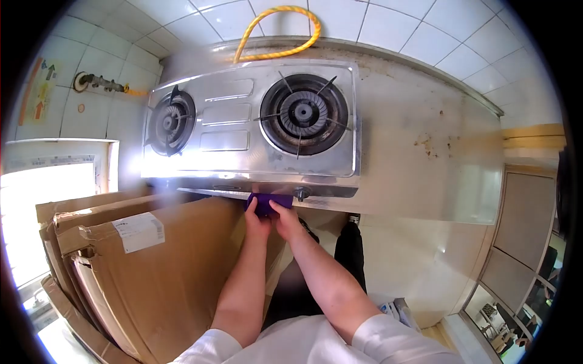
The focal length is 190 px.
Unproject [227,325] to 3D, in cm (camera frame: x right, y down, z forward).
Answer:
(-10.9, 24.5, 26.7)

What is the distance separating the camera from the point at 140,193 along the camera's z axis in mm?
544

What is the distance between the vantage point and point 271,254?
1.165m

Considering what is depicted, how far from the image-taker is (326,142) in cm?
43.5

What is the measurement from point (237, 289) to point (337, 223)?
1.052m

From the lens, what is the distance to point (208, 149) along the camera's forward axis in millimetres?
483

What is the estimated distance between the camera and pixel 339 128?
42.5cm

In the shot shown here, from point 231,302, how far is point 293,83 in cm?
53.2

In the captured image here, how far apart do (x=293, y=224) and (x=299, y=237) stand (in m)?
0.044

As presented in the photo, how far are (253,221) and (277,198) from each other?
9.8cm

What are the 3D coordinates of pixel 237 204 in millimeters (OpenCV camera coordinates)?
(-162, 41, 597)

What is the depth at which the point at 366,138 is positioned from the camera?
27.96 inches

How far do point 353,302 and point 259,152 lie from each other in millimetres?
404

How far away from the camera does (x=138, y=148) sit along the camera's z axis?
0.519 meters

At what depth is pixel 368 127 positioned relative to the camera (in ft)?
2.239

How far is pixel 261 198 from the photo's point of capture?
1.833 feet

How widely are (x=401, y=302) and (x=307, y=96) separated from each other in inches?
80.02

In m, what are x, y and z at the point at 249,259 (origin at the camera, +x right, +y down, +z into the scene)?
(-0.090, 0.160, 0.423)
